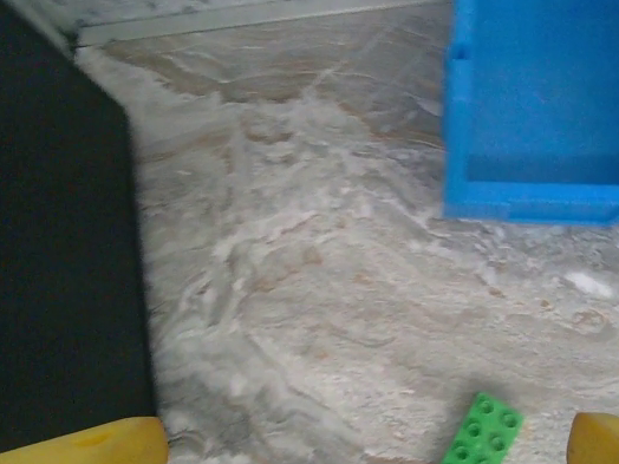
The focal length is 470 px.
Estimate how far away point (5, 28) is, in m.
0.273
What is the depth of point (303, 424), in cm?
32.7
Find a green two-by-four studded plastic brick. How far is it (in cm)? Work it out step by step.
Position in the image: (489, 429)
Opposite edges: (454, 438), (501, 461)
Span in the image = √((501 − 454)² + (461 − 438)²) = 52 px
Real span ≈ 3.1 cm
Distance = focal length × real span / span in the image = 470 × 3.1 / 52 = 28.0 cm
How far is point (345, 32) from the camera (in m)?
0.405
